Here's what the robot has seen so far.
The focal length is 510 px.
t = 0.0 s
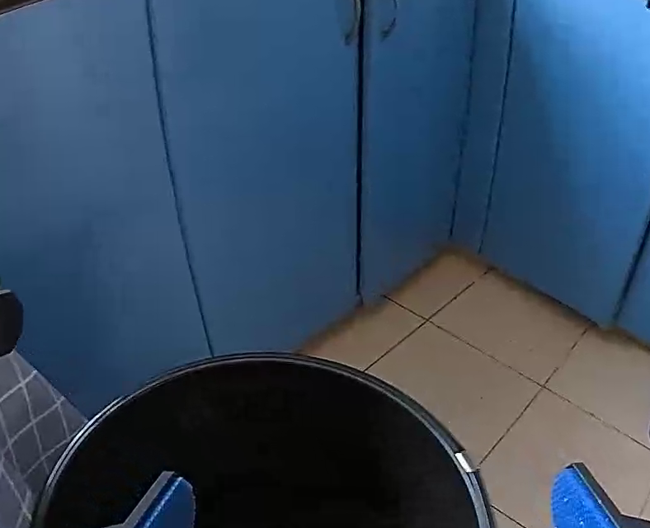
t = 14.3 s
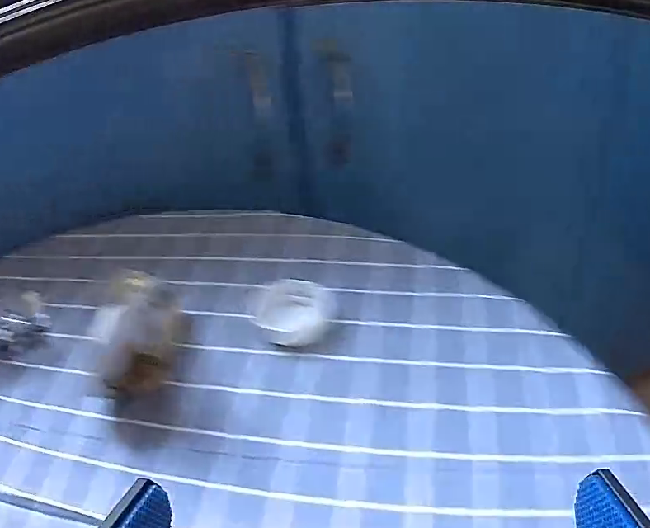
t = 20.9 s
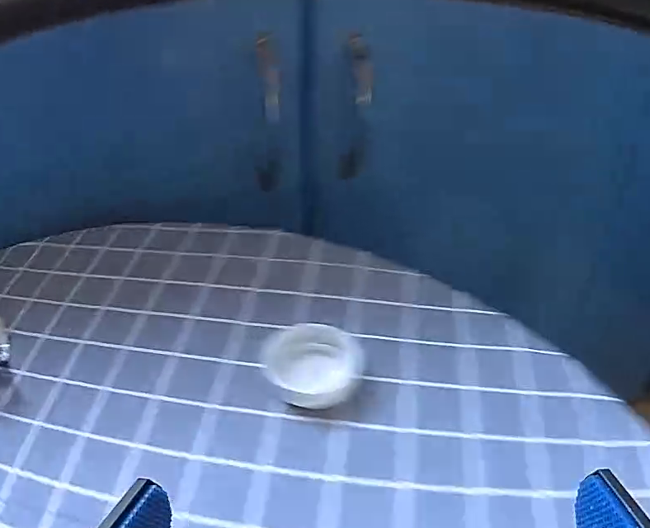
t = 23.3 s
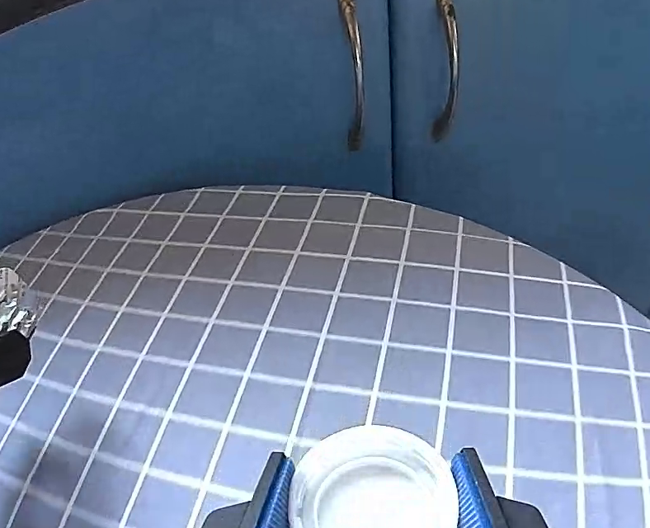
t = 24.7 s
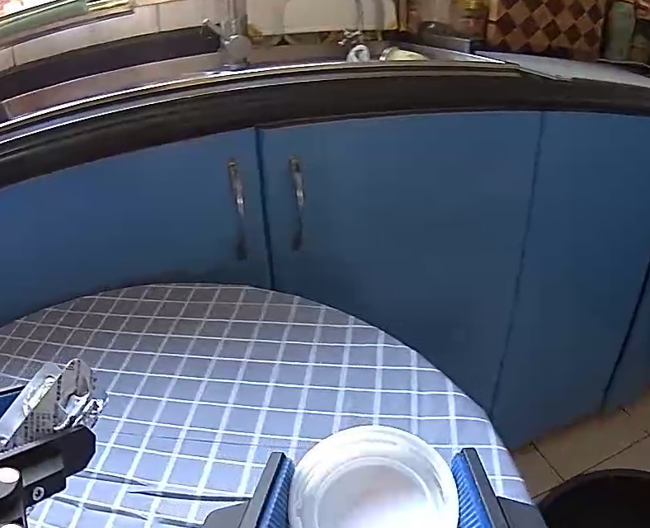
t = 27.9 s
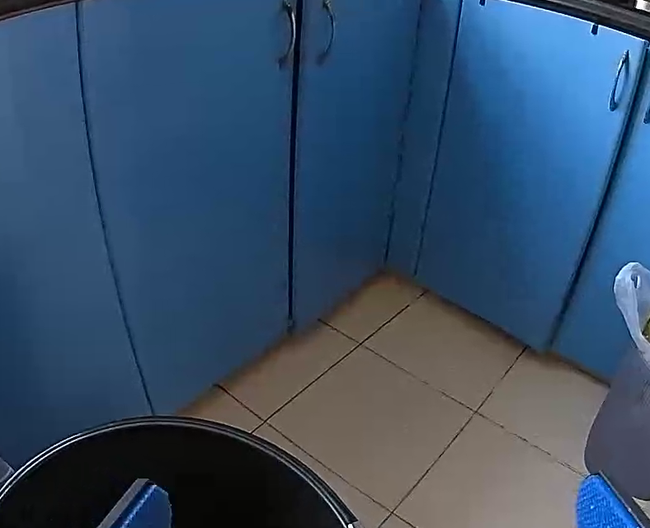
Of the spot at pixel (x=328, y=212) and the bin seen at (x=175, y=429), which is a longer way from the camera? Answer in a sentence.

Comparing the bin seen at (x=175, y=429) and the spot at pixel (x=328, y=212), the more distant object is the spot at pixel (x=328, y=212).

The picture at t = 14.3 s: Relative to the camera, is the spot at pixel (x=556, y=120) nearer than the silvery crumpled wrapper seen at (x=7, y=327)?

No

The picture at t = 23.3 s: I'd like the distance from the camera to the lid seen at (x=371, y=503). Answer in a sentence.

Judging by eye, the lid seen at (x=371, y=503) is 11.6 centimeters from the camera.

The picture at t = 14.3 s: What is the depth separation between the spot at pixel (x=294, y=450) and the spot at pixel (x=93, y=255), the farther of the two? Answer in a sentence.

Behind the spot at pixel (x=294, y=450), at a greater camera distance, sits the spot at pixel (x=93, y=255), by 14.2 centimeters.

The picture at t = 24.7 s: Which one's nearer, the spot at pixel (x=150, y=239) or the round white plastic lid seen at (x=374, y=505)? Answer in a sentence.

For the spot at pixel (x=150, y=239) versus the round white plastic lid seen at (x=374, y=505), closer to the camera is the round white plastic lid seen at (x=374, y=505).

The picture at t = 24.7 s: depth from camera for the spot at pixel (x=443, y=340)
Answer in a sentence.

From the lens, the spot at pixel (x=443, y=340) is about 74.1 centimeters away.

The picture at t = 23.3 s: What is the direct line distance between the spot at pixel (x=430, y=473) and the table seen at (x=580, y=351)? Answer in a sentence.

The estimated distance from the table seen at (x=580, y=351) to the spot at pixel (x=430, y=473) is 11.3 centimeters.

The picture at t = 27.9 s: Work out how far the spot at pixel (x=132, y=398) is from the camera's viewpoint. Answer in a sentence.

Judging by eye, the spot at pixel (x=132, y=398) is 78.0 centimeters from the camera.

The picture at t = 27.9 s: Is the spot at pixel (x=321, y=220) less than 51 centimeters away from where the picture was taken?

No

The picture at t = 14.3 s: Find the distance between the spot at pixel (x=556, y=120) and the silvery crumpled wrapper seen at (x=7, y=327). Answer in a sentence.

Between the spot at pixel (x=556, y=120) and the silvery crumpled wrapper seen at (x=7, y=327), the distance is 52.5 centimeters.

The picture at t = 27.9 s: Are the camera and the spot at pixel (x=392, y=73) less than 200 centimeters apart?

Yes

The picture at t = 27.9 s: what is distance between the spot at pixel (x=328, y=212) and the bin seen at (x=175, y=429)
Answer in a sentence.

Taking depth into account, the spot at pixel (x=328, y=212) and the bin seen at (x=175, y=429) are 76.8 centimeters apart.

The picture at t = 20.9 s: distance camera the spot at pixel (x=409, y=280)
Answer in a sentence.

The range from the camera to the spot at pixel (x=409, y=280) is 27.2 centimeters.

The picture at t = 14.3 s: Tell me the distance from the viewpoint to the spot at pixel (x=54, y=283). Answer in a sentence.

The spot at pixel (x=54, y=283) lies at roughly 32.1 centimeters from the camera.

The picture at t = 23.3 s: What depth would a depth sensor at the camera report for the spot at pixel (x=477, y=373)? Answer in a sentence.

The distance from the camera to the spot at pixel (x=477, y=373) is 19.3 centimeters.

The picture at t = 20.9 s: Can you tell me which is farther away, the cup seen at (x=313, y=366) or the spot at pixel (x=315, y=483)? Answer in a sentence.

Of the two, the cup seen at (x=313, y=366) and the spot at pixel (x=315, y=483), the farther is the cup seen at (x=313, y=366).

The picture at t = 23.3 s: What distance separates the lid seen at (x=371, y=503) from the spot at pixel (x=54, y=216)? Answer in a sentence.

A straight line from the lid seen at (x=371, y=503) to the spot at pixel (x=54, y=216) would be 31.1 centimeters long.

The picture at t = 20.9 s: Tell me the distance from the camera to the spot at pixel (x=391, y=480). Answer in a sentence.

The camera depth at the spot at pixel (x=391, y=480) is 17.5 centimeters.

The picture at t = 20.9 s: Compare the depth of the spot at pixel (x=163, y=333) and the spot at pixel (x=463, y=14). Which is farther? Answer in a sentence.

Of the spot at pixel (x=163, y=333) and the spot at pixel (x=463, y=14), the more distant from the viewpoint is the spot at pixel (x=463, y=14).

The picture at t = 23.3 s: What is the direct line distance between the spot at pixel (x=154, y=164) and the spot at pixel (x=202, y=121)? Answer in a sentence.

The real-world distance between the spot at pixel (x=154, y=164) and the spot at pixel (x=202, y=121) is approximately 4.4 centimeters.

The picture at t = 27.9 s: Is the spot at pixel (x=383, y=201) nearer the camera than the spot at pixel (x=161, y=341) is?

No

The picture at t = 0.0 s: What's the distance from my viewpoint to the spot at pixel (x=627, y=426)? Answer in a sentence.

Along the camera's viewing axis, the spot at pixel (x=627, y=426) is 83.0 centimeters out.

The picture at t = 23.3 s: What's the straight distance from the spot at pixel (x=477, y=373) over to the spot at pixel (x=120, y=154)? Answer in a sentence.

The vector from the spot at pixel (x=477, y=373) to the spot at pixel (x=120, y=154) has a length of 26.1 centimeters.

